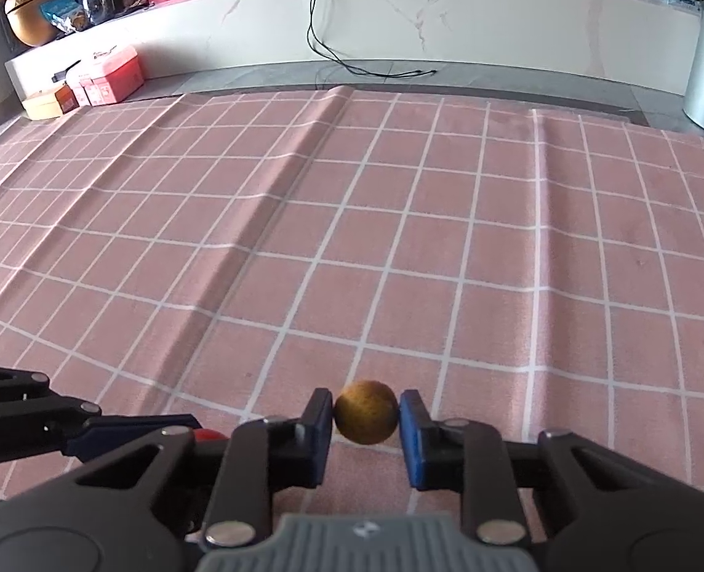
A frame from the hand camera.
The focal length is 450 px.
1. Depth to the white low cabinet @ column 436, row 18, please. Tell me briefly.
It's about 128.8cm away.
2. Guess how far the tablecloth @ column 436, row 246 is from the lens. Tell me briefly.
24.9cm from the camera.
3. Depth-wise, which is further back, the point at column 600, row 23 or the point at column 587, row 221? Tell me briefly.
The point at column 600, row 23, I'd say.
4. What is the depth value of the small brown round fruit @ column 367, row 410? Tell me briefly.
The small brown round fruit @ column 367, row 410 sits about 12.8cm away.
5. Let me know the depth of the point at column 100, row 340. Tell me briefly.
Maybe 23.3cm.
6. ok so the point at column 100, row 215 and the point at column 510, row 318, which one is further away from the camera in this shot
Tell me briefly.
Looks like the point at column 100, row 215.
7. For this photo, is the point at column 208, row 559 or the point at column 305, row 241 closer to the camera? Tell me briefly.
I'd say the point at column 208, row 559.
